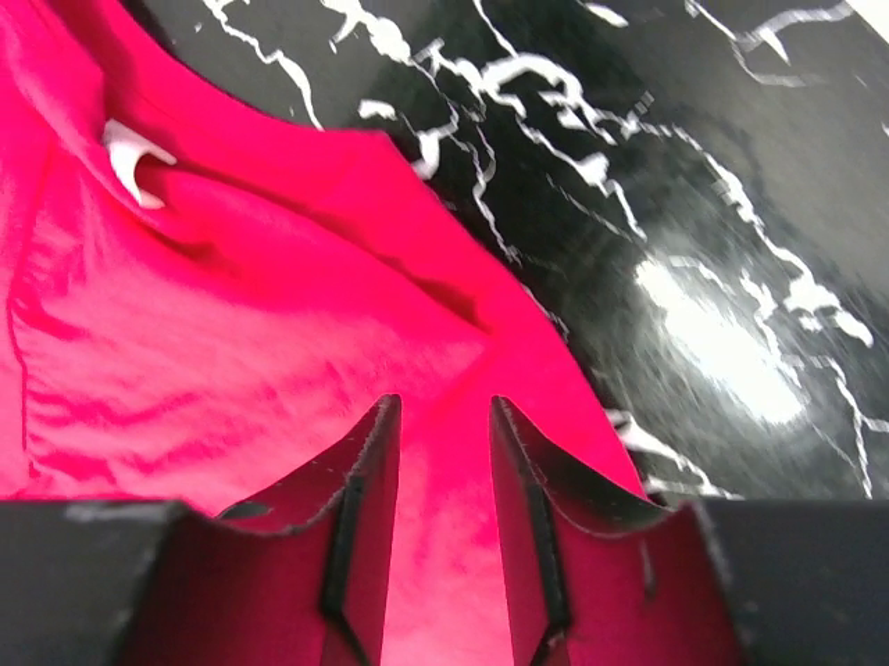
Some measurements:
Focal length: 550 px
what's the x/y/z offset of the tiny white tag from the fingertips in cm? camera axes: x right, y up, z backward [-9.9, 7.9, -1.9]
